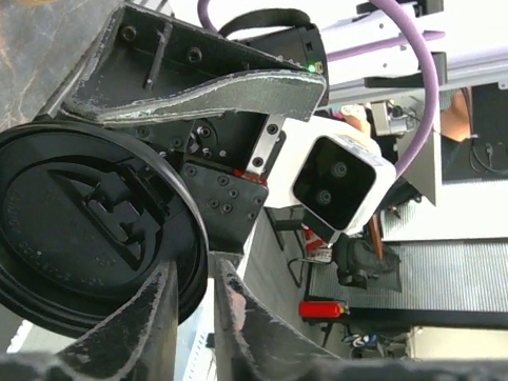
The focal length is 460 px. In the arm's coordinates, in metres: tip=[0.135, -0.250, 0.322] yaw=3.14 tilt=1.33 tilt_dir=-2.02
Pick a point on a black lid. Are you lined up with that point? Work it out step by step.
Black lid: at (72, 211)
Spot straight below the gripper: (64, 268)
Offset right in the image ~ -0.011 m
Offset up in the image ~ 0.020 m
Image right, in the arm's axes = (cos(yaw), sin(yaw)) = (cos(3.14), sin(3.14)) = (-1.000, 0.002)
Image up, in the arm's axes = (-sin(yaw), cos(yaw)) = (-0.002, -1.000)
Move = offset right * image right + offset up * image up = -0.011 * (-1.000, 0.002) + 0.020 * (-0.002, -1.000) = (0.011, -0.020) m
New position = tip + move = (0.135, -0.250) + (0.011, -0.020) = (0.146, -0.270) m
Length of the move = sqrt(0.011**2 + (-0.020)**2) = 0.023 m
Lined up (within 0.02 m)? 0.023 >= 0.02, so no
